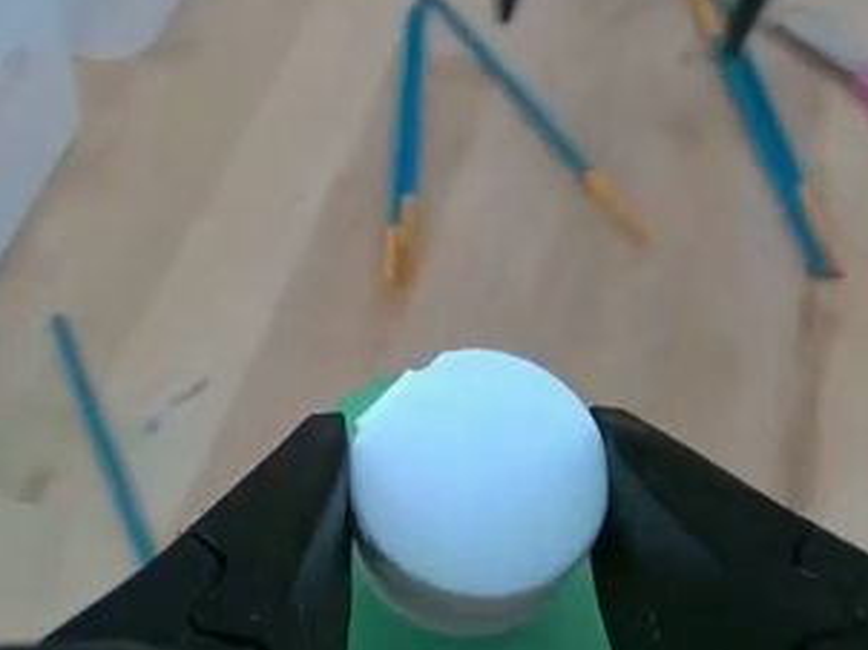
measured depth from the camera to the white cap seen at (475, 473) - 9 centimeters.
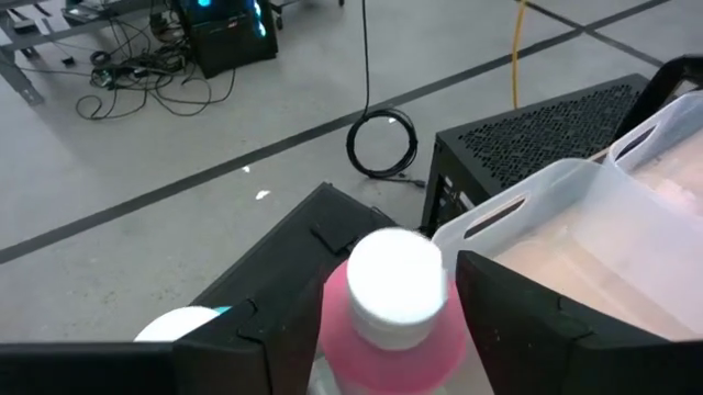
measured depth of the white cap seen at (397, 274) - 9 centimeters.
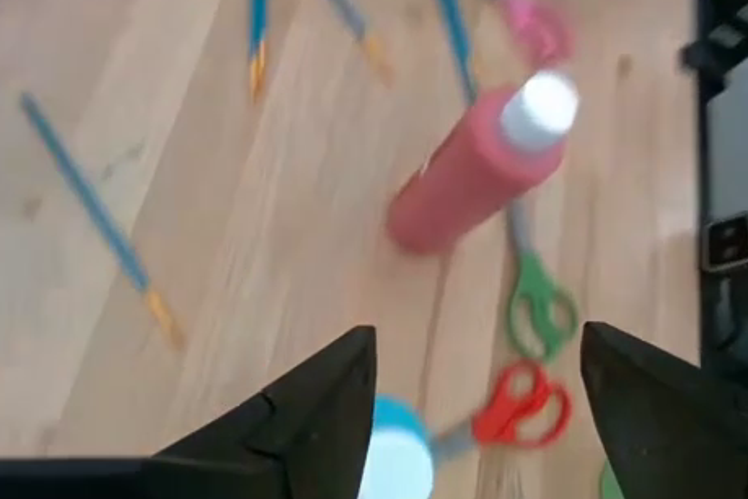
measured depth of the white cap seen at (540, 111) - 22 centimeters.
